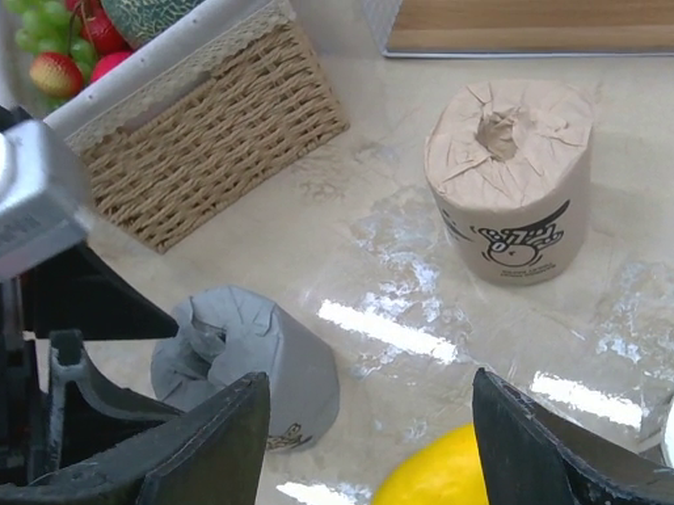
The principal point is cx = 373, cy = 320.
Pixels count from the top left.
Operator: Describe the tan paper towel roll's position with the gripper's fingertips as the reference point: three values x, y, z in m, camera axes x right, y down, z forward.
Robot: 0.084, -0.122, 0.168
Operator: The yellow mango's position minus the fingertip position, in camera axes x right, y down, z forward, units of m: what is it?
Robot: 0.039, 0.099, 0.179
